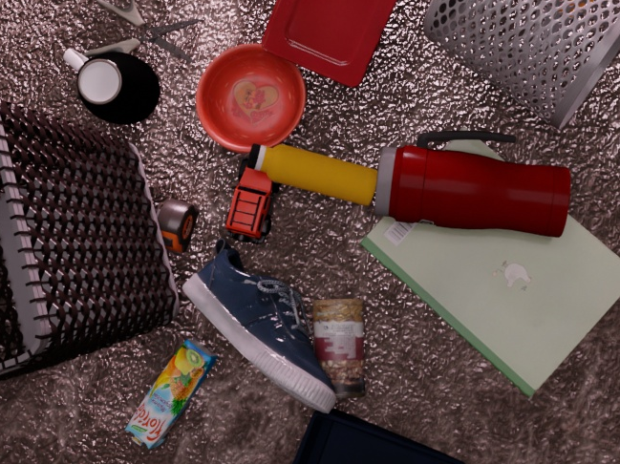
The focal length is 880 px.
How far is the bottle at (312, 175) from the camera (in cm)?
98.6
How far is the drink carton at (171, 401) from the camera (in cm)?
98.9
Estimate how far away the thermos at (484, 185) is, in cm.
94.5
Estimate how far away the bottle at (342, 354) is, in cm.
96.2
